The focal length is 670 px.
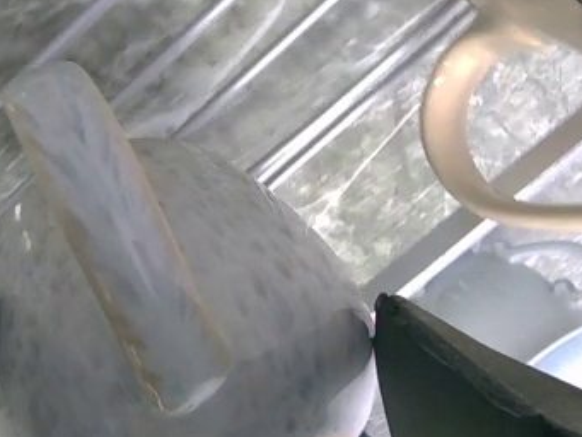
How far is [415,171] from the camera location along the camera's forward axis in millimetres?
358

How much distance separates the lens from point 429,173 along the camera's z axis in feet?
1.21

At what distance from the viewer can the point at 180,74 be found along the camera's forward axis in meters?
0.23

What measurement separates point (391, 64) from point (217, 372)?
20.4 centimetres

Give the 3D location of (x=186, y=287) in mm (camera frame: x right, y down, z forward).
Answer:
(-19, 12, 117)

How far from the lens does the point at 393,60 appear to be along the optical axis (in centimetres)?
28.9

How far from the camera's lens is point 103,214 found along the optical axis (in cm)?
11.3

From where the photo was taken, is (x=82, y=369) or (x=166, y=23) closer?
(x=82, y=369)

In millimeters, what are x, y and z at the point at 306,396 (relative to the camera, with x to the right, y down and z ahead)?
(3, 35, 130)

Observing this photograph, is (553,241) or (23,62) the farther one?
(553,241)

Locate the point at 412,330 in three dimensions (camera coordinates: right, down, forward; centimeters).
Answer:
(2.3, 2.2, 13.3)

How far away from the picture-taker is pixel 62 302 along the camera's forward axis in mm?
127

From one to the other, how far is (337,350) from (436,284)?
11.64 inches

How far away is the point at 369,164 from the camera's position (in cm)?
33.2

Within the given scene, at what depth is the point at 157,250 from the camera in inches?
4.56

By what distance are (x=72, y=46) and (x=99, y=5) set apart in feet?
0.05

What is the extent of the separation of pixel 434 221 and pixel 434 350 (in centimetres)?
29.3

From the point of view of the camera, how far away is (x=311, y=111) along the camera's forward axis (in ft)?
0.92

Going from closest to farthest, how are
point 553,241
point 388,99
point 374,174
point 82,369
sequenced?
point 82,369 → point 388,99 → point 374,174 → point 553,241

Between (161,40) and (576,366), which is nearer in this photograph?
(161,40)

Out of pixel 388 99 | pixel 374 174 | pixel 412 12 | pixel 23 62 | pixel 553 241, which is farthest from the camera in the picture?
pixel 553 241

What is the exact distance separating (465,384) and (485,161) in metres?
0.30

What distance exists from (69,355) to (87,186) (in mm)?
33
